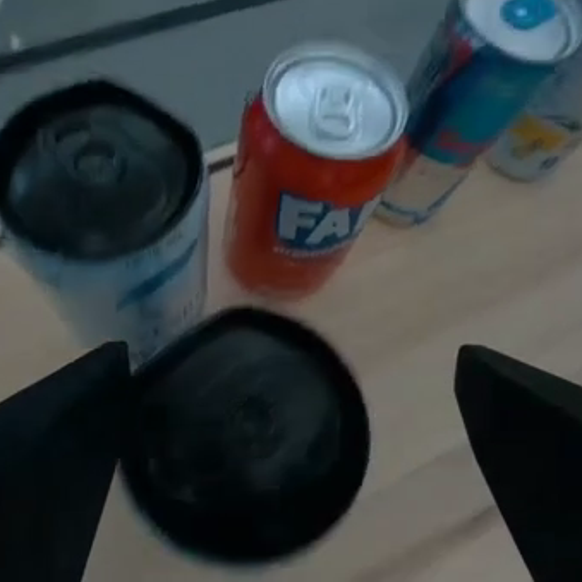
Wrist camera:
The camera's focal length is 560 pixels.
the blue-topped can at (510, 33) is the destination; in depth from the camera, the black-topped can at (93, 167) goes farther
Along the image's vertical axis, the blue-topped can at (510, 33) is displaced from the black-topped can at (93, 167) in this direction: up.
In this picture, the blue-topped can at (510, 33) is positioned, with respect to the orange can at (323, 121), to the right.
